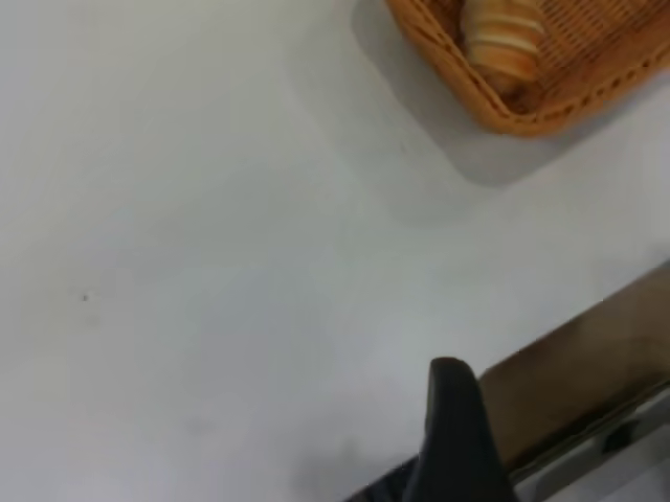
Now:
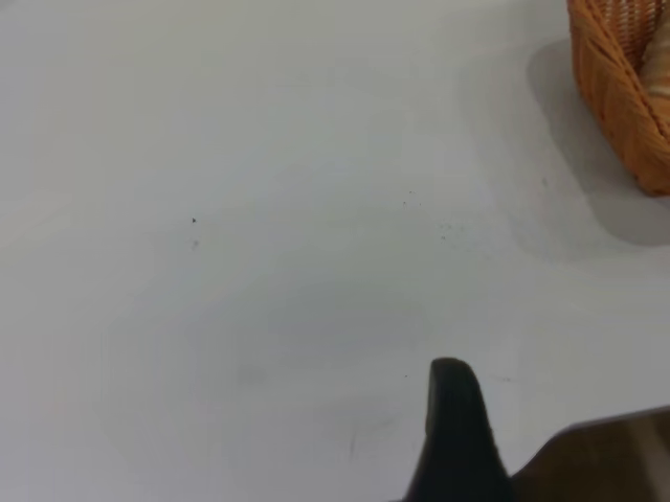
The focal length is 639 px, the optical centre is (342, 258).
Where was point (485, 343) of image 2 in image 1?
[393, 324]
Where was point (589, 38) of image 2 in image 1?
[404, 14]
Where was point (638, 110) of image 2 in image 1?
[466, 87]
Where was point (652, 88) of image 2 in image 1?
[477, 36]
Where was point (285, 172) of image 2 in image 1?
[155, 214]
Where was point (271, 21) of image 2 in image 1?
[76, 44]
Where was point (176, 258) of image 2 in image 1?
[83, 341]
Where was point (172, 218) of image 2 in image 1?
[61, 300]
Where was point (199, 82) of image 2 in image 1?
[27, 140]
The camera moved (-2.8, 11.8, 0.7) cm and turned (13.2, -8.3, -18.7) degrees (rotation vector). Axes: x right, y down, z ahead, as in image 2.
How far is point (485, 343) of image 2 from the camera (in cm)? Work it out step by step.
Match in image 1: (393, 324)
Lens distortion: small
Corrected for the turn = (393, 324) rotated by (-13.2, 8.3, 18.7) degrees = (441, 510)
Parallax in y = 510 - 343 = 167 px
Pixels from centre = 510 - 258 = 252 px
Depth = (focal length * move down - pixels from centre * move ahead) / parallax = (639 * 11.8 - 252 * 0.7) / 167 = (7540.2 - 176.4) / 167 = 7363.8 / 167 = 44.1 cm
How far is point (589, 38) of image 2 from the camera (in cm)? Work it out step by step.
Match in image 1: (404, 14)
Lens distortion: small
Corrected for the turn = (404, 14) rotated by (-13.2, 8.3, 18.7) degrees = (543, 211)
Parallax in y = 211 - 38 = 173 px
Pixels from centre = 211 - 258 = -47 px
Depth = (focal length * move down - pixels from centre * move ahead) / parallax = (639 * 11.8 - (-47) * 0.7) / 173 = (7540.2 - (-32.9)) / 173 = 7573.1 / 173 = 43.8 cm
